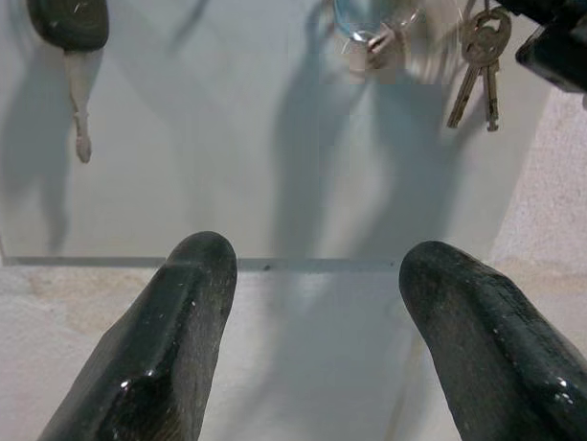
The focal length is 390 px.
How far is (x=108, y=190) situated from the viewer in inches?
8.16

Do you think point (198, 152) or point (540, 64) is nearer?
point (540, 64)

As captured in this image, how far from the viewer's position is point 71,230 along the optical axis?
214mm

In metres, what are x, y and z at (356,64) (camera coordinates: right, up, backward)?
(0.033, 0.081, -0.204)

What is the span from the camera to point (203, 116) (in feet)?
0.657

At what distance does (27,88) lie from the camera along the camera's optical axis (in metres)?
0.180

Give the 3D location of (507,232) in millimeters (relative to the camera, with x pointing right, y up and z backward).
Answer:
(152, -8, -278)

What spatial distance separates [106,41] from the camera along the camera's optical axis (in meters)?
0.172

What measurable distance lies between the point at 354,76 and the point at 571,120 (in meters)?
0.149

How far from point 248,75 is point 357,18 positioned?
6.1 cm

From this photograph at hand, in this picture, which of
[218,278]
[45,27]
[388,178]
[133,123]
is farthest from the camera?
[388,178]

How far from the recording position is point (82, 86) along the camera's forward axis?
18.3 centimetres

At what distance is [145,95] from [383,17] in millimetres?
124

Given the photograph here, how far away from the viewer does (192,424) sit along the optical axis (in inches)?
2.77

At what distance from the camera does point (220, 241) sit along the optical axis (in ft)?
0.320

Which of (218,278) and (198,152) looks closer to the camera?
(218,278)

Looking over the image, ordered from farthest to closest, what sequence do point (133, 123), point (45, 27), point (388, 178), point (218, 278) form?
point (388, 178) > point (133, 123) > point (45, 27) > point (218, 278)

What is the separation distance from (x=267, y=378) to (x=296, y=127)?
190 millimetres

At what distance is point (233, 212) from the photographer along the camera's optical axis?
22.7cm

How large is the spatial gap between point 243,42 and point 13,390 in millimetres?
262

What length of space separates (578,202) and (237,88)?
0.253 m

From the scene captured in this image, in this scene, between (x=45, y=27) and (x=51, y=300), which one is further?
(x=51, y=300)

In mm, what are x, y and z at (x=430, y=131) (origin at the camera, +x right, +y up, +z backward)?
(79, 51, -228)
